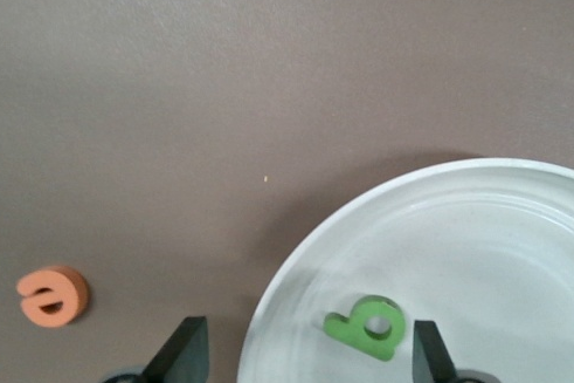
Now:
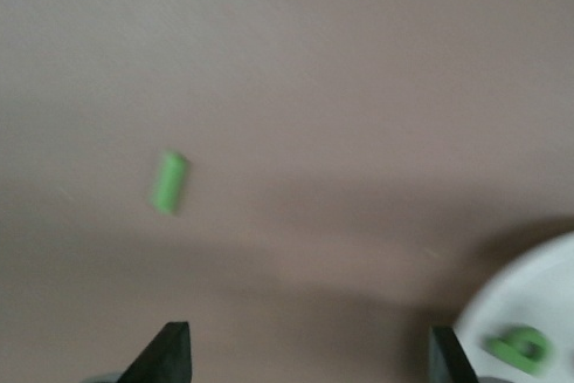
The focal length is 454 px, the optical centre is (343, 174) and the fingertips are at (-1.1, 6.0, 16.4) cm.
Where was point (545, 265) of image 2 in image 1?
[392, 213]
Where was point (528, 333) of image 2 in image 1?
[376, 304]
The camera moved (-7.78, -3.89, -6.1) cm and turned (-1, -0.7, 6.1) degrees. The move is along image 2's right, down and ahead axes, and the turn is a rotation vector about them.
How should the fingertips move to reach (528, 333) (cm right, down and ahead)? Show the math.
Same point in image 1: (376, 304)
Lens distortion: small
Corrected for the turn = (376, 304) rotated by (1, 0.7, -6.1) degrees = (395, 291)
Parallax in x = 395 - 528 = -133 px
Pixels from centre = 395 - 343 = 52 px
Depth = (focal length * move right - pixels from centre * move ahead) / parallax = (454 * (-7.78) - 52 * (-6.1)) / (-133) = (-3532.12 - (-317.2)) / (-133) = -3214.92 / (-133) = 24.2 cm
Right of the camera ~ 10.0 cm
Down from the camera ~ 8.5 cm
From the fingertips = (right, down, depth) - fingertips = (10.0, 8.5, 24.2) - (-1.1, 6.0, 16.4) = (11.1, 2.5, 7.8) cm
Is that point where the fingertips would close? no
